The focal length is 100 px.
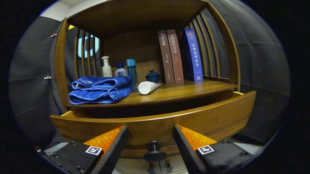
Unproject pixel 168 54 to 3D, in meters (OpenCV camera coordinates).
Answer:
(0.056, -0.152, 0.373)

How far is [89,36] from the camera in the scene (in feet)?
1.144

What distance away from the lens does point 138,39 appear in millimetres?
504

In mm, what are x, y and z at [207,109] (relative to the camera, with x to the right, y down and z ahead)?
(89, 43, 143)

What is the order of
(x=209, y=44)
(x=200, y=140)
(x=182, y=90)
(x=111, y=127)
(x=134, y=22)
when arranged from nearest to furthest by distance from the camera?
1. (x=200, y=140)
2. (x=111, y=127)
3. (x=182, y=90)
4. (x=209, y=44)
5. (x=134, y=22)

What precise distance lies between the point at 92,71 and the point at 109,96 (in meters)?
0.315

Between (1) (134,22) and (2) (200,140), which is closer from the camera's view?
(2) (200,140)

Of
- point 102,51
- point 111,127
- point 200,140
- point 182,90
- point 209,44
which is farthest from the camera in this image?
point 102,51

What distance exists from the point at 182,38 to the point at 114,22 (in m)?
0.340

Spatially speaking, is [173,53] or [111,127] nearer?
[111,127]

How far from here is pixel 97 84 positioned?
0.243 m

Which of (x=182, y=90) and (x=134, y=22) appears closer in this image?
(x=182, y=90)

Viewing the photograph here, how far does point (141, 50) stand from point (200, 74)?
353 mm

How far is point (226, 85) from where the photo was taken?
23.9cm

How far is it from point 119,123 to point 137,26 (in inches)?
21.23

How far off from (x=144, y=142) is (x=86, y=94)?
197mm

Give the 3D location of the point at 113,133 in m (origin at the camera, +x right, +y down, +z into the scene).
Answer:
(-0.055, 0.072, 0.110)

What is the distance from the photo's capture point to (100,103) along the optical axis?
0.211 meters

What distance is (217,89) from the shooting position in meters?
0.220

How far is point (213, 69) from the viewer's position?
0.356 metres

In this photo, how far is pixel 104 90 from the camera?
8.69 inches

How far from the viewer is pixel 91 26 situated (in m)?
0.297

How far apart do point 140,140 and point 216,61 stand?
0.372m
